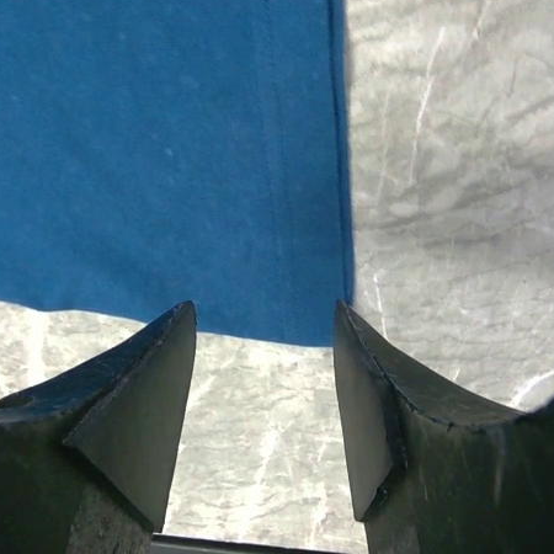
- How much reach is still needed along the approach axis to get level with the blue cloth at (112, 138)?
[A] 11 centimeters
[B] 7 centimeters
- B
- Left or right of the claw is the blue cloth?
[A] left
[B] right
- A
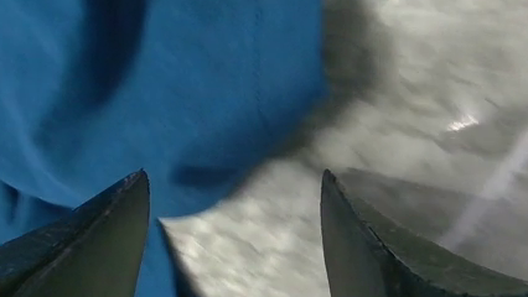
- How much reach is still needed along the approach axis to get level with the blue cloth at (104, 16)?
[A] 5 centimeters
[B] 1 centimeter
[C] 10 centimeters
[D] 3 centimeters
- A
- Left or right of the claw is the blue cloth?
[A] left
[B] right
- A
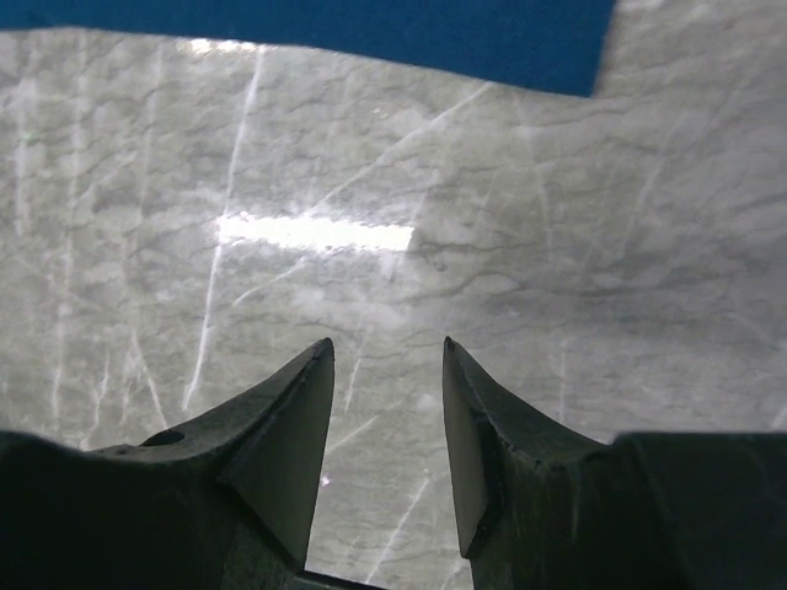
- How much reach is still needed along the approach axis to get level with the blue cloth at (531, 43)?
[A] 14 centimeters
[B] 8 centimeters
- B
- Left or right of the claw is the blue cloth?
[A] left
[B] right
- B
